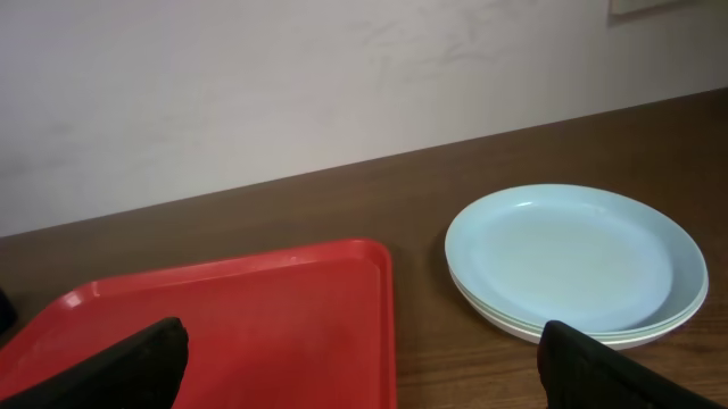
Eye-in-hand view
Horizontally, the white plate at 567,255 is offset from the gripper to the right.
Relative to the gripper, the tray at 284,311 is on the left.
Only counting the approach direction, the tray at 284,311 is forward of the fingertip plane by 208mm.
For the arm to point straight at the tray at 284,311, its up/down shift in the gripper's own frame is 173mm down.
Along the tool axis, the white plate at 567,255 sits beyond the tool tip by 208mm.
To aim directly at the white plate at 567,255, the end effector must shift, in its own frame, down.
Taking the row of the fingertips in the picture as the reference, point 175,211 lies above it.
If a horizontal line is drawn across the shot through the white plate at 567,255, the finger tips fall below it.
